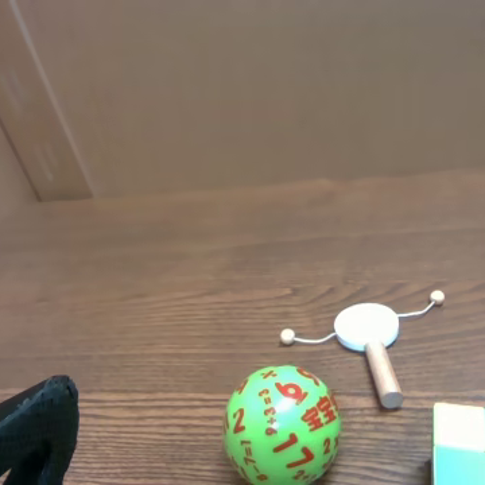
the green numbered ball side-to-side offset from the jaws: left by 0.6 cm
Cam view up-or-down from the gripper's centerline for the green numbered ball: down
